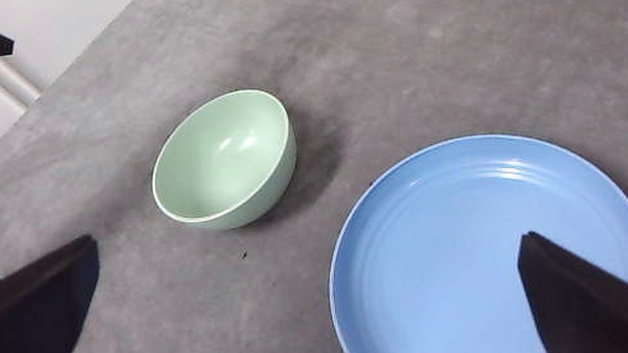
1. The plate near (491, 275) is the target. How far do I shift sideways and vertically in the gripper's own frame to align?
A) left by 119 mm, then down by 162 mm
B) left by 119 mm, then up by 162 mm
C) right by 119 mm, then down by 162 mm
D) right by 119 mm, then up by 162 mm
C
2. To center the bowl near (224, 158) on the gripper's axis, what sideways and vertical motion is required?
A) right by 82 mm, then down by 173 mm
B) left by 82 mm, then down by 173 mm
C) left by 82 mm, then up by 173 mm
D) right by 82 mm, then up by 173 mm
B
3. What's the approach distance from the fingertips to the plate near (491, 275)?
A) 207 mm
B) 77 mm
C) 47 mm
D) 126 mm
A
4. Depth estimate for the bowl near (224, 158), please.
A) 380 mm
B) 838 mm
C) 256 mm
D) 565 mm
D
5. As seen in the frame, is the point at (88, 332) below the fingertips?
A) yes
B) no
A
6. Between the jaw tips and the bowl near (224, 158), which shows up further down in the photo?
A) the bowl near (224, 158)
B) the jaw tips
B
